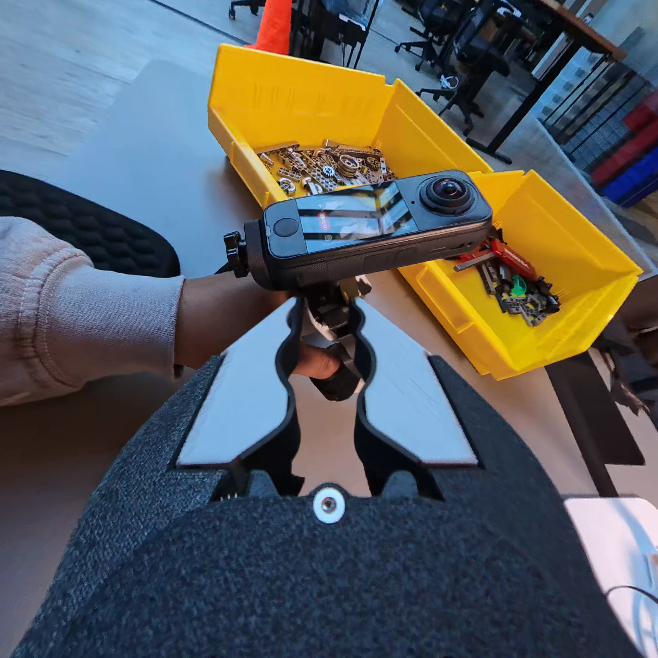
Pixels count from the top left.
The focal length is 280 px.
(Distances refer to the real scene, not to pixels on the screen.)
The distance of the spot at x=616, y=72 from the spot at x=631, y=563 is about 240 in.
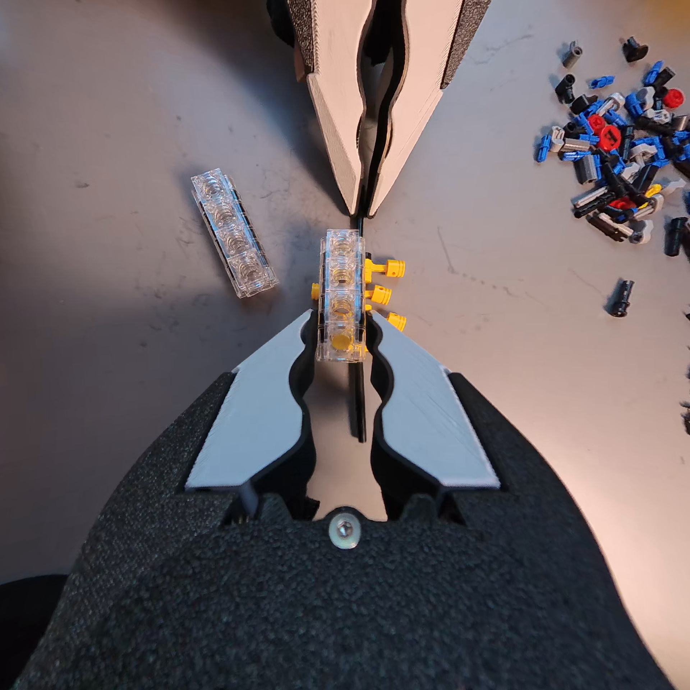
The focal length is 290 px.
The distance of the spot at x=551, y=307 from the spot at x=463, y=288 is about 2 in.
